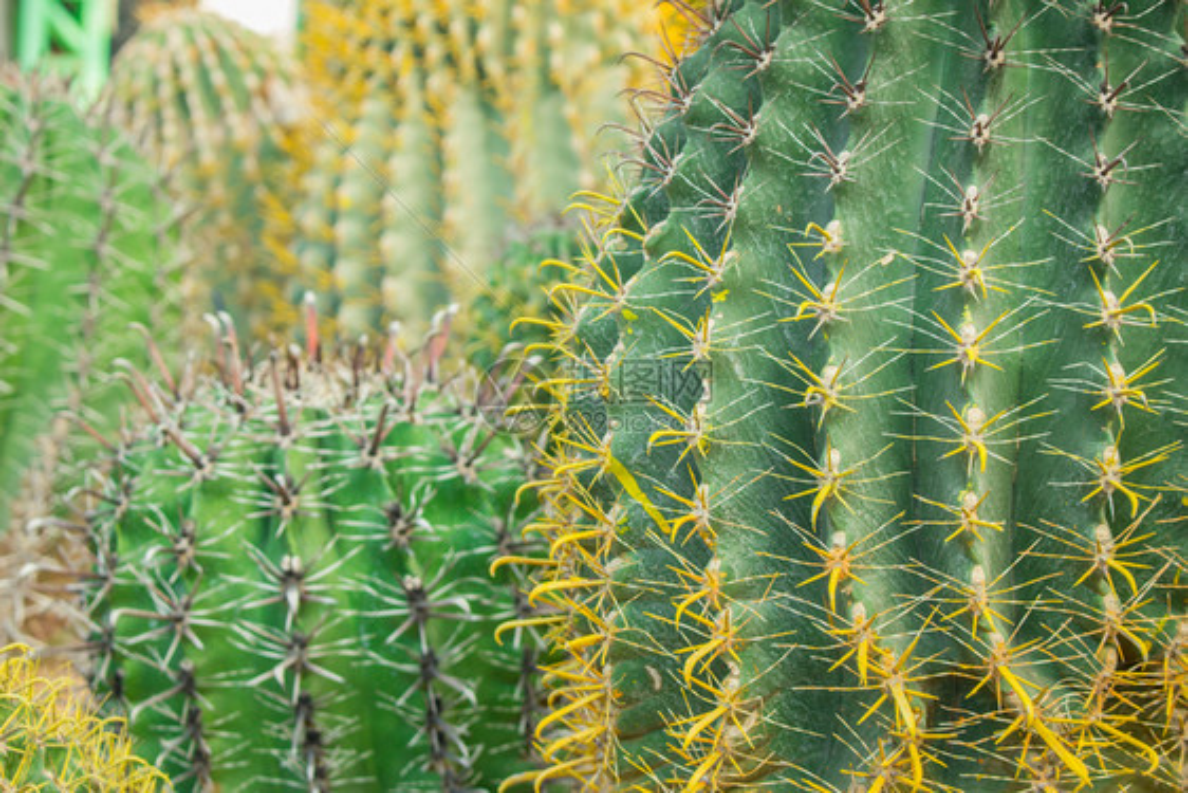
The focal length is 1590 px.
Q: Estimate how far from the lens the cactus at pixel (516,297) is. Use meters. Just the number.
A: 1.26
Q: How far does the camera sit from the surface at (745,559), in meters? Just the number.
A: 0.91
Q: Q: distance between the cactus at pixel (516,297) and the surface at (235,282), in meters? Just the number.
A: 0.50
Q: Depth of the surface at (235,282) from the viewer, in meters? Just the number.
A: 1.66
